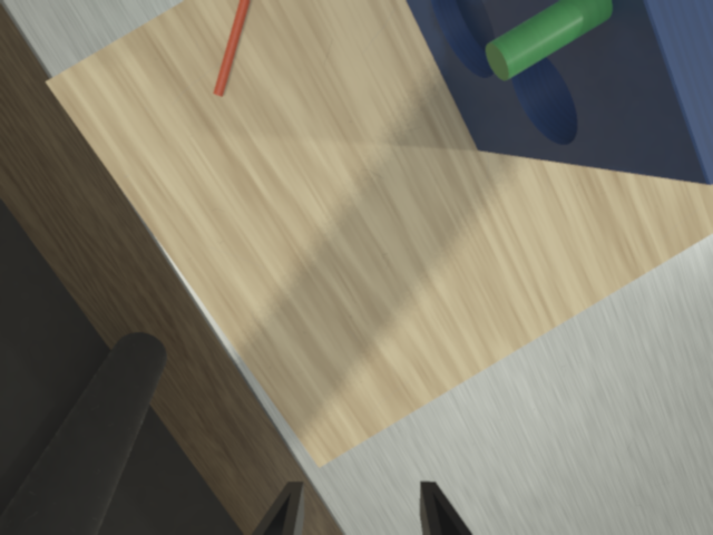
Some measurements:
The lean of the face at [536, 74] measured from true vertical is 76°.
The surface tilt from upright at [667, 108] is 0°.
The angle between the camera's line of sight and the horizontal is 72°.
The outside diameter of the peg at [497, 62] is 0.010 metres.
